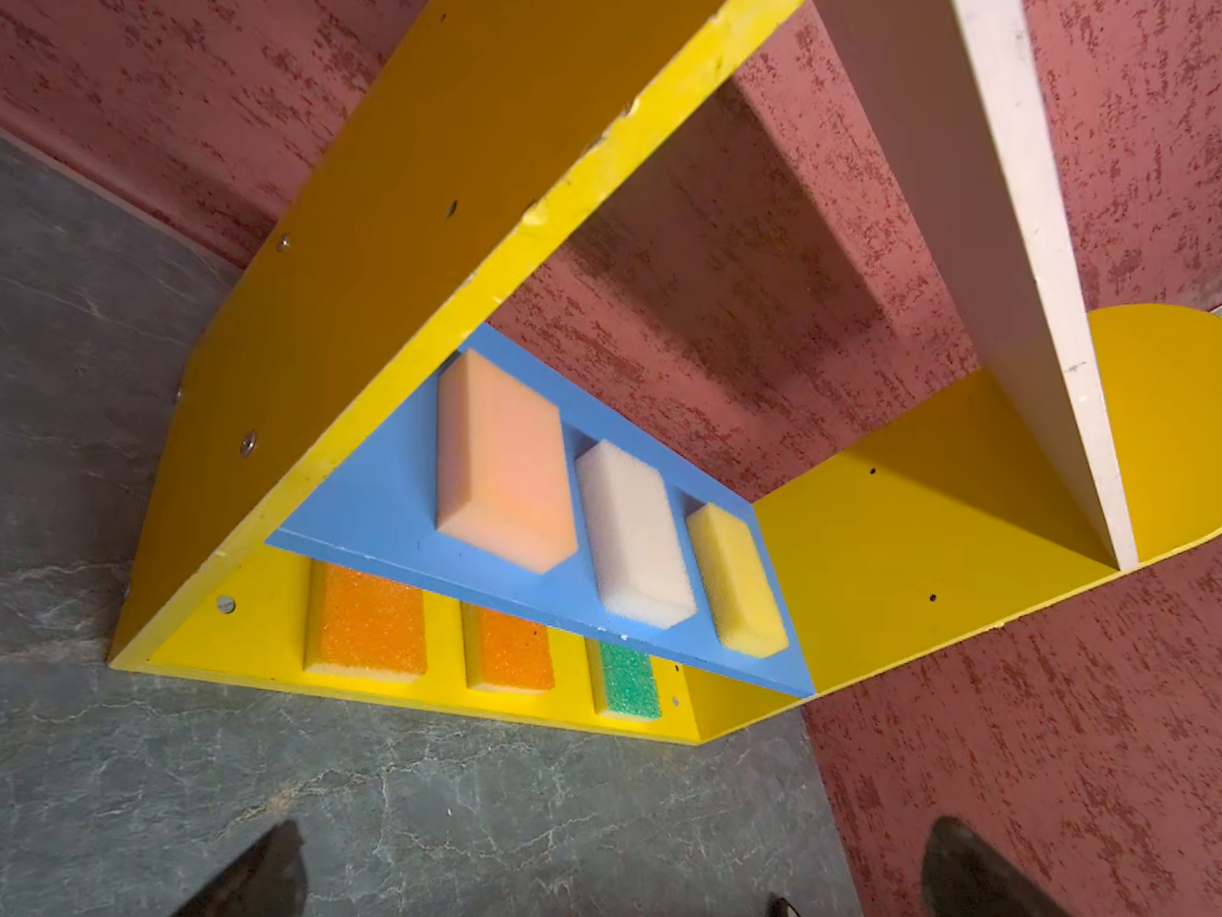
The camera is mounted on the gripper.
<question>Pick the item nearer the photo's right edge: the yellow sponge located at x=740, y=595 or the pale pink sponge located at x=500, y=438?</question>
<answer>The yellow sponge</answer>
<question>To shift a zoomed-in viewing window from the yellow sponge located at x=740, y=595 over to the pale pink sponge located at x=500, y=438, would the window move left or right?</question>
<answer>Left</answer>
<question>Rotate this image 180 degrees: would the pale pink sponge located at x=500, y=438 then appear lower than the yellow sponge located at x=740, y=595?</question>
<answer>Yes</answer>
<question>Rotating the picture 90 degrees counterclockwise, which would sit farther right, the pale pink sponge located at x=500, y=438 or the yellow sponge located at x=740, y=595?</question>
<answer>The yellow sponge</answer>
